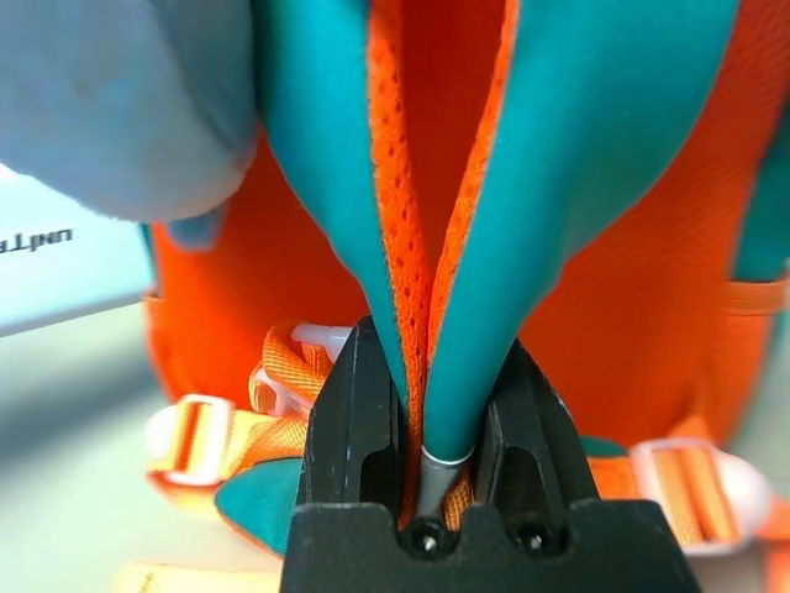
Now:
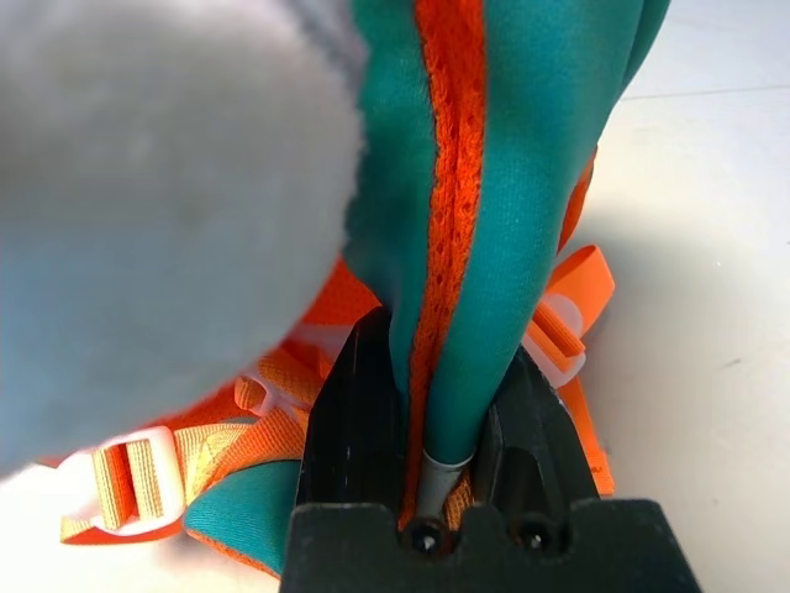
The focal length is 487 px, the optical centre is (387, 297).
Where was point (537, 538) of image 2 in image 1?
on the gripper
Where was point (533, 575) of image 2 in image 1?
on the gripper
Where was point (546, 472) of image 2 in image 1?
on the gripper
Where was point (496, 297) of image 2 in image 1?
moved
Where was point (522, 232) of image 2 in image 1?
moved
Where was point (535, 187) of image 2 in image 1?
moved
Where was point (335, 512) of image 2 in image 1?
on the gripper
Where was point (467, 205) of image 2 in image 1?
moved
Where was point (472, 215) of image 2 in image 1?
moved
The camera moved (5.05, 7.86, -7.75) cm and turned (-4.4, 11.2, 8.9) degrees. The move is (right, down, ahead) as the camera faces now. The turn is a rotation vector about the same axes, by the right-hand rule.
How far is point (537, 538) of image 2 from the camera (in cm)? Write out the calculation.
In image 1: it moves with the camera, so can't triangulate
Depth by eye ≈ 6.4 cm
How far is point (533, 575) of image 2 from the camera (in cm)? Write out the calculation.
In image 1: it moves with the camera, so can't triangulate
Depth by eye ≈ 5.7 cm
